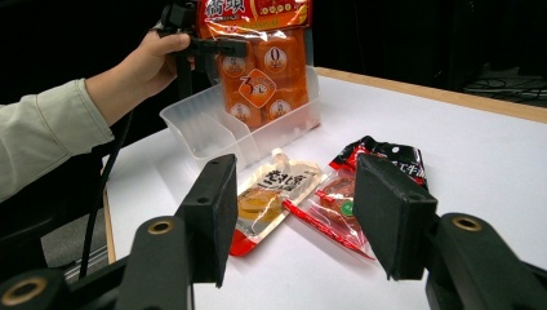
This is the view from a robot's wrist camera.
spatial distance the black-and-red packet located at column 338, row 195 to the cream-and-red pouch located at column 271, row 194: 3.1 inches
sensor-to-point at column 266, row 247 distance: 11.4 inches
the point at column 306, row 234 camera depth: 11.5 inches
